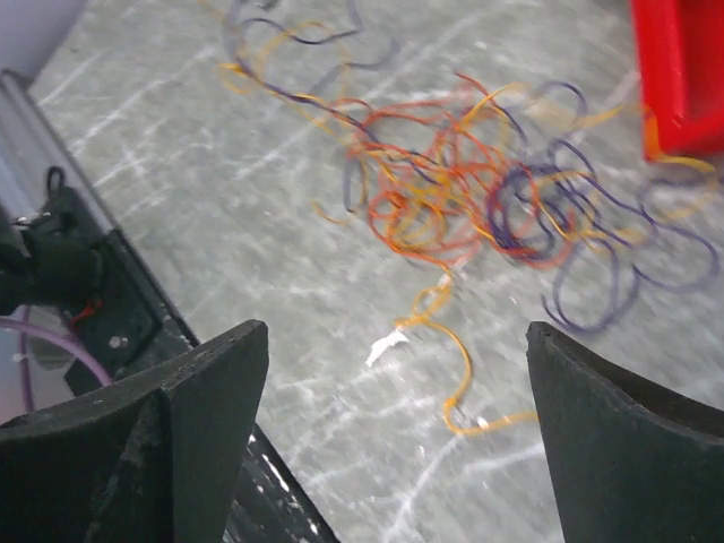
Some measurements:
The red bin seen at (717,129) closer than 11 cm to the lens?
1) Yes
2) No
2
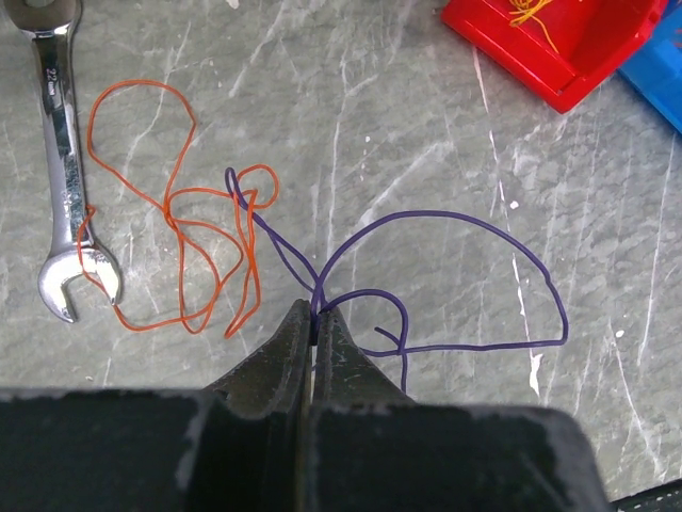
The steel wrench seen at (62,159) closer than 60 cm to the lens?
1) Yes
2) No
1
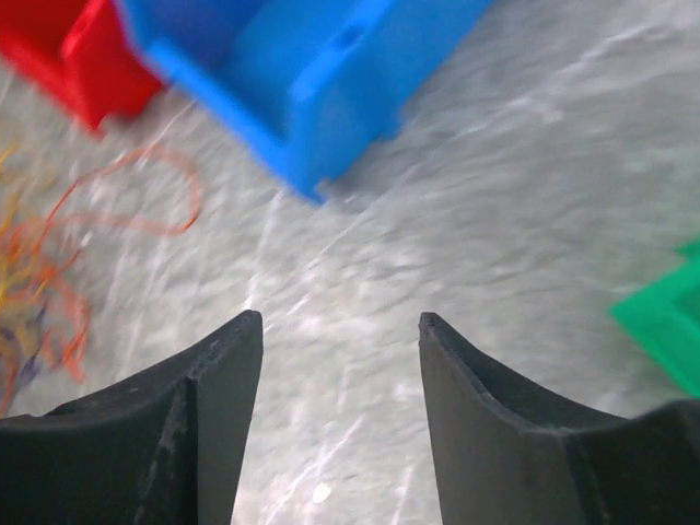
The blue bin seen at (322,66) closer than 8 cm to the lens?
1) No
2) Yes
1
